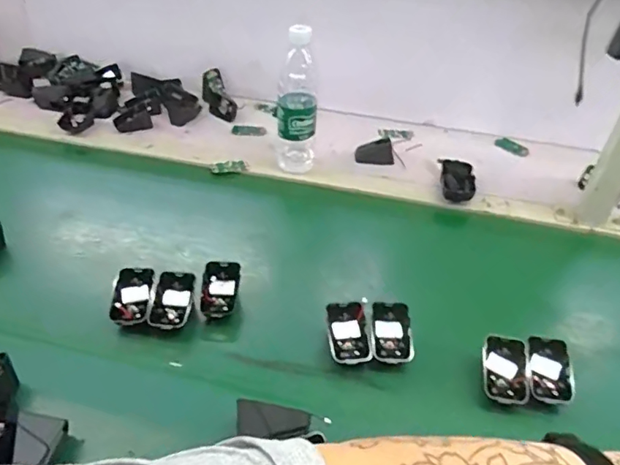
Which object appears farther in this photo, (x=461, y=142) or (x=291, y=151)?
(x=461, y=142)

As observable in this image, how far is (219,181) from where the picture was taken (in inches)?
32.92

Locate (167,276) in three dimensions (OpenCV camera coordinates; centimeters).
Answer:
(-16.6, 5.2, 58.4)

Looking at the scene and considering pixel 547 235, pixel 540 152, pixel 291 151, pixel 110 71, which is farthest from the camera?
pixel 110 71

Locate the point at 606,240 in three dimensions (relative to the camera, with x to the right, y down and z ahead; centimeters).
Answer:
(45.1, 1.2, 76.1)

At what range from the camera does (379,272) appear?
0.803 meters

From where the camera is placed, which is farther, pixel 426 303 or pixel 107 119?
pixel 107 119

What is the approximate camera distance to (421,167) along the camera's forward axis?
2.856ft

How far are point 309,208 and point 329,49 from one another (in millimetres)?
1096

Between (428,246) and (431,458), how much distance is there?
0.583 m

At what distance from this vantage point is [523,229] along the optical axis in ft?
2.489

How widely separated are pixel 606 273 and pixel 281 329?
51.3 cm

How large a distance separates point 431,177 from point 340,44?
1022 mm

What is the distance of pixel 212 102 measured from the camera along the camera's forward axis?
3.342 ft

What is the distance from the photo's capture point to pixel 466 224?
786 millimetres

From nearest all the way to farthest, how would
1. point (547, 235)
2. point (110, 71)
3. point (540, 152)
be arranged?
point (547, 235) < point (540, 152) < point (110, 71)

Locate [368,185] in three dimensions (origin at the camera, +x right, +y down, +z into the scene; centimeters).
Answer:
(9.7, -7.8, 82.3)

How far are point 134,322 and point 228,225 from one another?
9.42 inches

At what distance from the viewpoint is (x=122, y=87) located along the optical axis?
106.1 cm

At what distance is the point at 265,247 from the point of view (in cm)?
78.1

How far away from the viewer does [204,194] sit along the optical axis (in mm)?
799

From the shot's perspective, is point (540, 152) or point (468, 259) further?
point (540, 152)

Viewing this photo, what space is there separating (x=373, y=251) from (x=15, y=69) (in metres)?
0.843
